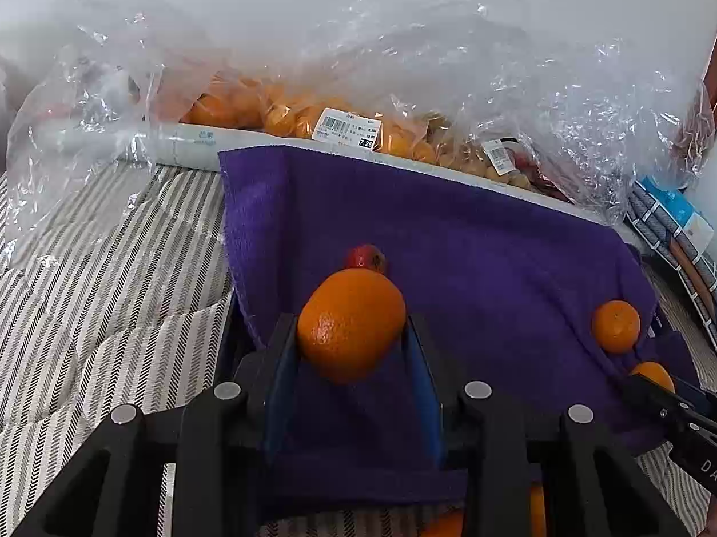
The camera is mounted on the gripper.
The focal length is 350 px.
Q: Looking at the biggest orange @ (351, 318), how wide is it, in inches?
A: 1.5 inches
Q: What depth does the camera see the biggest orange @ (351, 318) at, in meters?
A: 0.104 meters
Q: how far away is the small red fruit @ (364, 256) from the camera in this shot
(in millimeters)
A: 193 millimeters
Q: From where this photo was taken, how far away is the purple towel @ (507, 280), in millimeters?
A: 233 millimeters
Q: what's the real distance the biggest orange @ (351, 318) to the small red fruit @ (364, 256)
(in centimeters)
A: 9.0 centimeters
